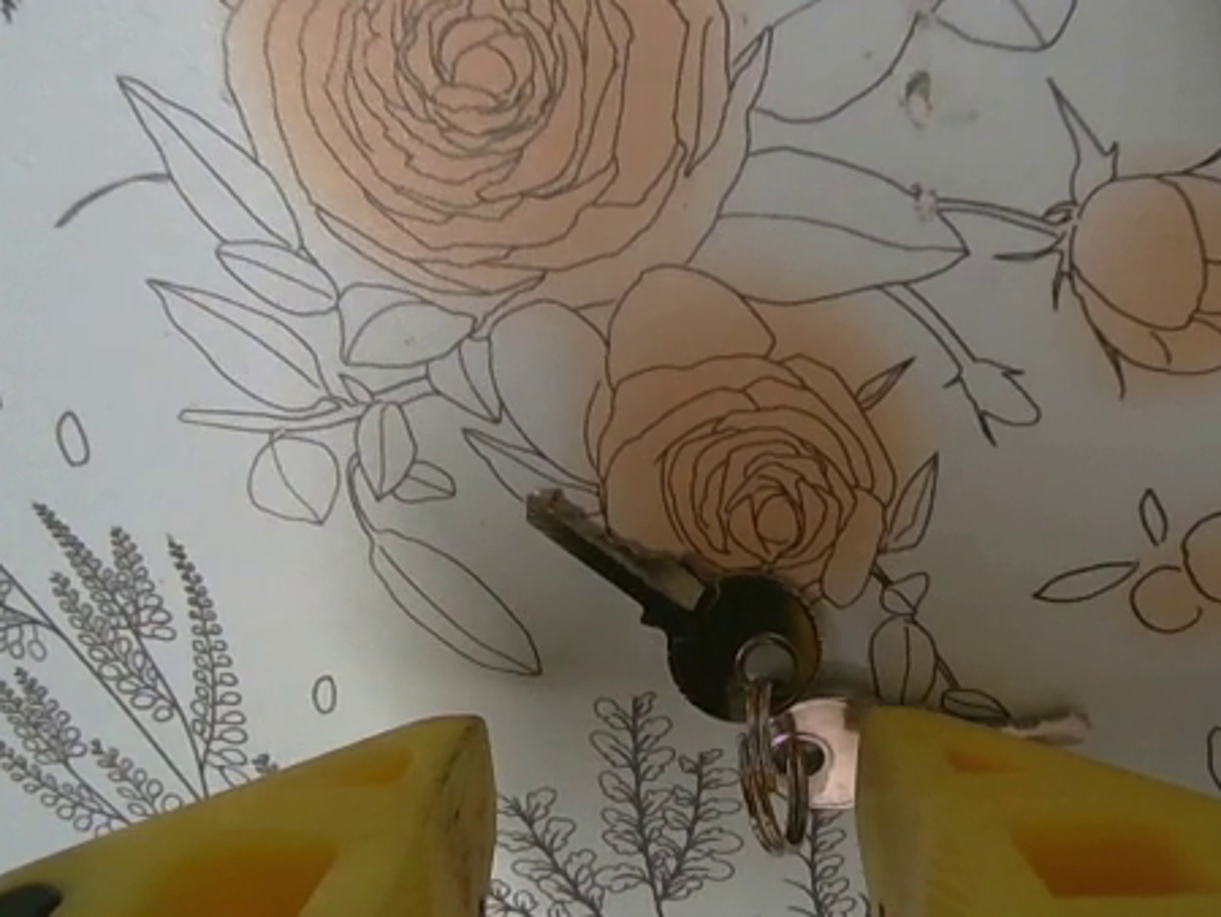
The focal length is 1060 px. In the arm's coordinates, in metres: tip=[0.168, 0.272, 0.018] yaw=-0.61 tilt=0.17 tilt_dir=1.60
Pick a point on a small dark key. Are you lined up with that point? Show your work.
Small dark key: pixel (660, 598)
Spot straight below the gripper: (681, 714)
Gap right in the picture ≈ -0.002 m
Gap up in the picture ≈ 0.011 m
Picture right, in the arm's axes = (cos(yaw), sin(yaw)) = (cos(-0.61), sin(-0.61)) = (0.820, -0.573)
Picture up, in the arm's axes = (-sin(yaw), cos(yaw)) = (0.573, 0.820)
Move = gap right · picture right + gap up · picture up = -0.002 · (0.820, -0.573) + 0.011 · (0.573, 0.820) = (0.005, 0.010) m
Goal = tip + move = (0.168, 0.272) + (0.005, 0.010) = (0.173, 0.282) m
Distance to move = √(0.005² + 0.010²) = 0.011 m
Lined up (within 0.02 m)? 0.011 < 0.02, so yes
